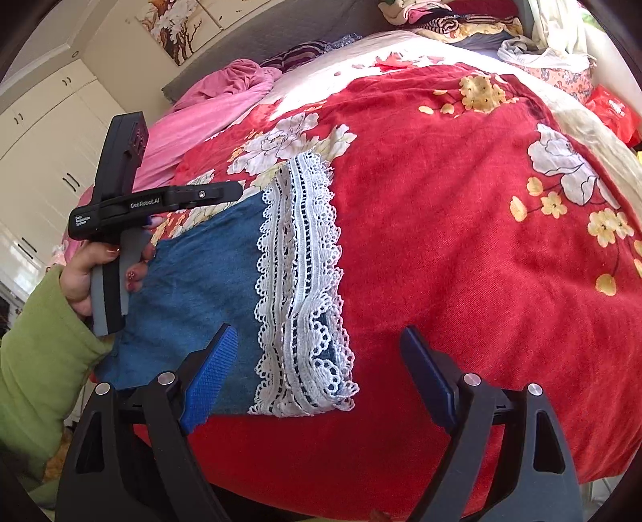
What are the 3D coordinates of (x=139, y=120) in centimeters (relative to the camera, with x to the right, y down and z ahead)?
(-16.7, -13.4, 15.4)

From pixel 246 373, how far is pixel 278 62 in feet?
6.39

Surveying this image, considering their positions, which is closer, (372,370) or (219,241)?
(372,370)

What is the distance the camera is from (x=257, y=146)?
0.38m

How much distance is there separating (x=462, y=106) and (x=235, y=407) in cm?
34.0

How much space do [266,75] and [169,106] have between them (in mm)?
1727

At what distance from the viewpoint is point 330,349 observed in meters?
0.10

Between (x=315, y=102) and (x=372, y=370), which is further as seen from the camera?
(x=315, y=102)

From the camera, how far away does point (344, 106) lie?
11.45 inches

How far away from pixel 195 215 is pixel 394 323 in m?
0.34

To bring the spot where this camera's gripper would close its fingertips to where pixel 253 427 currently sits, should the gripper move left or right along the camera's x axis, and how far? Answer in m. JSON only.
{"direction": "left", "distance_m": 0.041}

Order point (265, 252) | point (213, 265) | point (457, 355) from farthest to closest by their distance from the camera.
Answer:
point (213, 265) > point (265, 252) > point (457, 355)

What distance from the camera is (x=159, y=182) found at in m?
0.71

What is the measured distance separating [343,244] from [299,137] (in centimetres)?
23.9

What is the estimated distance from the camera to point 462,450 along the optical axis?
3.9 cm

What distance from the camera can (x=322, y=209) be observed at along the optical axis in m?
0.17

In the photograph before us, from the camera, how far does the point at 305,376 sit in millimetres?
99

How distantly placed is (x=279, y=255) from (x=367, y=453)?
0.453ft

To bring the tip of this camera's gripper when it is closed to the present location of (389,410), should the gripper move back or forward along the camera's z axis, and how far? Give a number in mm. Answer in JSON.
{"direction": "back", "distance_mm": 32}

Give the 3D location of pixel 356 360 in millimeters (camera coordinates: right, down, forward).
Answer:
(19, 50, 119)

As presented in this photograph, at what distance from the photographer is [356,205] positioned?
177 mm

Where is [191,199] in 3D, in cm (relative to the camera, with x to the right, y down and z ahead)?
(-9.9, -5.0, 16.9)

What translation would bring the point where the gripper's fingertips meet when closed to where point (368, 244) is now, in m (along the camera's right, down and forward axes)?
(0.030, -0.049, 0.024)

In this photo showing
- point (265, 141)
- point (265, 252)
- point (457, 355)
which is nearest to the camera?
point (457, 355)

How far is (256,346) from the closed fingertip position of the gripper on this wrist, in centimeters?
5.1

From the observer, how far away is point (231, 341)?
0.356 feet
